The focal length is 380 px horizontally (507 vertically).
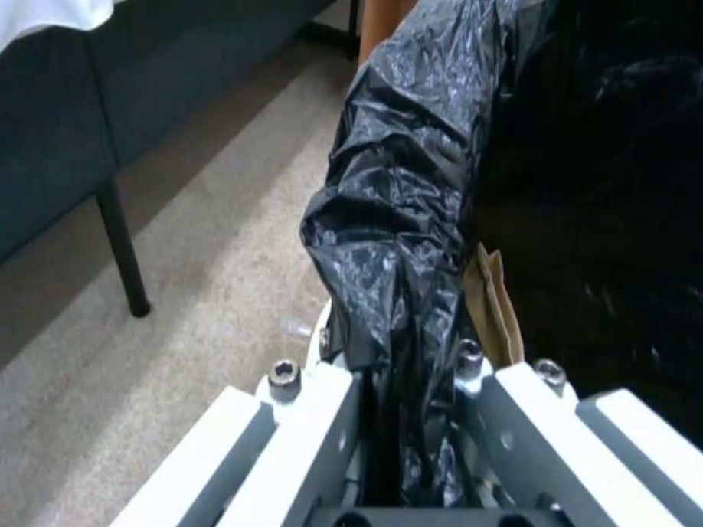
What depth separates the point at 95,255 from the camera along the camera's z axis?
616mm

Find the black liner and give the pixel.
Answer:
[402, 219]

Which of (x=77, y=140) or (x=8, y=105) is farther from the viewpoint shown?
(x=77, y=140)

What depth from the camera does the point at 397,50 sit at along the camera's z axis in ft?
0.419

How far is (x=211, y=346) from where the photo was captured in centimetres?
53.9

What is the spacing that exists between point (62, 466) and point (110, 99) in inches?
12.24

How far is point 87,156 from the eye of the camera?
15.11 inches

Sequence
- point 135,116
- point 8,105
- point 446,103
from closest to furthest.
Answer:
point 446,103
point 8,105
point 135,116

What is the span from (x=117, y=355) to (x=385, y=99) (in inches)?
20.88

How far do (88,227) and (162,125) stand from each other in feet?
0.963

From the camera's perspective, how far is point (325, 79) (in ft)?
3.773

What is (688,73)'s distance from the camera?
160 millimetres

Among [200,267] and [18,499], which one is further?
[200,267]

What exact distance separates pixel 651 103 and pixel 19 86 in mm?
433

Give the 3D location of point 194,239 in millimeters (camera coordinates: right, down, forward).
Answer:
(-281, -33, 667)

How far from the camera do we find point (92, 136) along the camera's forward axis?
382mm

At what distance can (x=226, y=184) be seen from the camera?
0.774m

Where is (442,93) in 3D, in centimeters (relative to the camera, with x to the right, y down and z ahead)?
(3.0, -4.3, 12.4)
